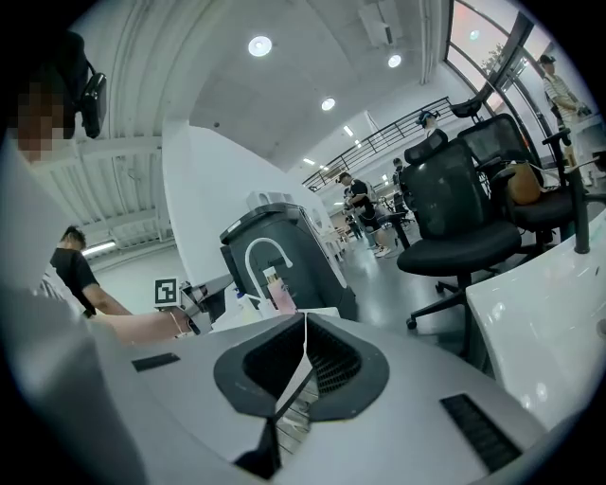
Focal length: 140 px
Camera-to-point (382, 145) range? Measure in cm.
419 cm
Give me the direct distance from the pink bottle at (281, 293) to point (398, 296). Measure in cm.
114 cm
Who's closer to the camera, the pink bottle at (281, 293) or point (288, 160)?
The pink bottle at (281, 293)
